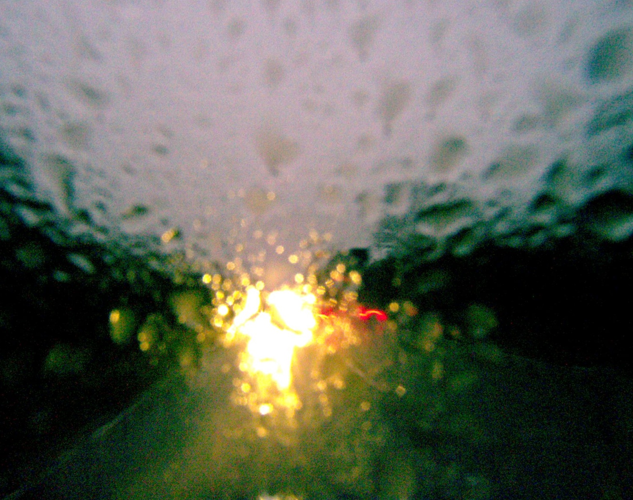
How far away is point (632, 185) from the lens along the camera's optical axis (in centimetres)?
1259

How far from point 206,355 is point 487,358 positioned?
26.1ft

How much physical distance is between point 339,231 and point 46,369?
44.9 feet

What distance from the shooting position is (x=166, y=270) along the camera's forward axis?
25678mm

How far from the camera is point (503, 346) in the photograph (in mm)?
13364

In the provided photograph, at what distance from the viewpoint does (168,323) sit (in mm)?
22149

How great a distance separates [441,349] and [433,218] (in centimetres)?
2420

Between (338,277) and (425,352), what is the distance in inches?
294

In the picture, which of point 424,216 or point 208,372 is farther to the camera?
point 424,216

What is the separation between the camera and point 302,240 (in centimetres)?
1835

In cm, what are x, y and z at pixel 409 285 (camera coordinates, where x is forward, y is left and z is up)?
(2917, -664, -270)

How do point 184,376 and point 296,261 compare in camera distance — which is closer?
point 184,376

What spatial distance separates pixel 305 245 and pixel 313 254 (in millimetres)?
575

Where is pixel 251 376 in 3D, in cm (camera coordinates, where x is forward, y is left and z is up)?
(813, 144, -277)

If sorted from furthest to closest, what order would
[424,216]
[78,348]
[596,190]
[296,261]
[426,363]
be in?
[424,216] > [296,261] > [596,190] > [78,348] > [426,363]

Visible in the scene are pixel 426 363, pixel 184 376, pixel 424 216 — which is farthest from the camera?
pixel 424 216

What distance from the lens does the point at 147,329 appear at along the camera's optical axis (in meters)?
19.4

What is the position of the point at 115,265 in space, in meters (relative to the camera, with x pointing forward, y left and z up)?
(23.01, 12.58, -0.89)

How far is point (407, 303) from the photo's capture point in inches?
1180

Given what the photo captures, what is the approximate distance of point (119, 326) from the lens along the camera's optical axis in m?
16.8

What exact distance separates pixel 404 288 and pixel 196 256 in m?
16.5

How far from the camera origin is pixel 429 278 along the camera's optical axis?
86.6 feet

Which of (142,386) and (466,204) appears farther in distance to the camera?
(466,204)
